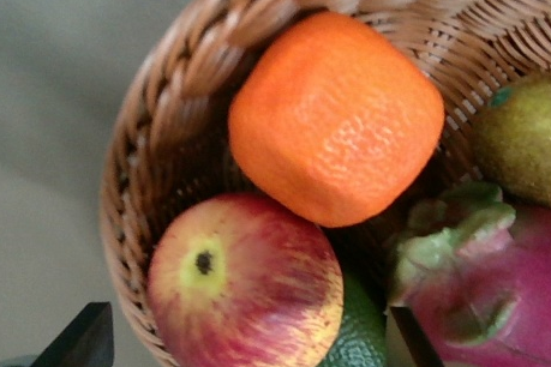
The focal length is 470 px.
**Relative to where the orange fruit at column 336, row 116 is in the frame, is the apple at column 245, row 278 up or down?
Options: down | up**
down

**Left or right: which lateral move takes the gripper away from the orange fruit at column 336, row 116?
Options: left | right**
left

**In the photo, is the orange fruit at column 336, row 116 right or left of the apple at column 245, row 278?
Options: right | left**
right

